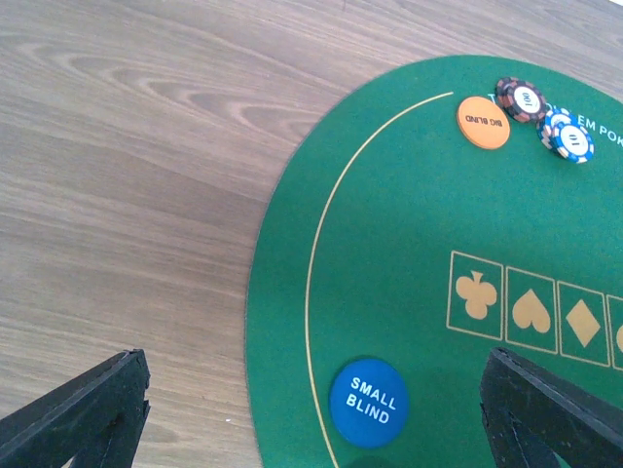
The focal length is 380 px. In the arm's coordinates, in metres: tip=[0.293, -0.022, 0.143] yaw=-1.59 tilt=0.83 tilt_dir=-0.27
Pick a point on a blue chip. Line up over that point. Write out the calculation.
Blue chip: pixel (368, 399)
Going straight down, the gripper lands at: (252, 377)
Gap right in the picture: about 0.067 m
Gap up in the picture: about -0.013 m
Picture right, in the arm's axes = (cos(yaw), sin(yaw)) = (cos(-1.59), sin(-1.59)) = (-0.019, -1.000)
Picture up, in the arm's axes = (-sin(yaw), cos(yaw)) = (1.000, -0.019)
Move = gap right * picture right + gap up * picture up = 0.067 * (-0.019, -1.000) + (-0.013) * (1.000, -0.019) = (-0.014, -0.067) m
Goal = tip + move = (0.293, -0.022) + (-0.014, -0.067) = (0.279, -0.089) m
Length of the move = sqrt((-0.014)^2 + (-0.067)^2) = 0.068 m
Already lined up (within 0.02 m)? 0.068 >= 0.02, so no
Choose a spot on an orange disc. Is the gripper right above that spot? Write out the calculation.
Orange disc: pixel (483, 122)
Going straight down, the gripper lands at: (252, 377)
Gap right in the picture: about 0.182 m
Gap up in the picture: about 0.198 m
Picture right, in the arm's axes = (cos(yaw), sin(yaw)) = (cos(-1.59), sin(-1.59)) = (-0.019, -1.000)
Picture up, in the arm's axes = (-sin(yaw), cos(yaw)) = (1.000, -0.019)
Move = gap right * picture right + gap up * picture up = 0.182 * (-0.019, -1.000) + 0.198 * (1.000, -0.019) = (0.195, -0.186) m
Goal = tip + move = (0.293, -0.022) + (0.195, -0.186) = (0.488, -0.208) m
Length of the move = sqrt(0.195^2 + (-0.186)^2) = 0.269 m
Lined up (within 0.02 m)? 0.269 >= 0.02, so no
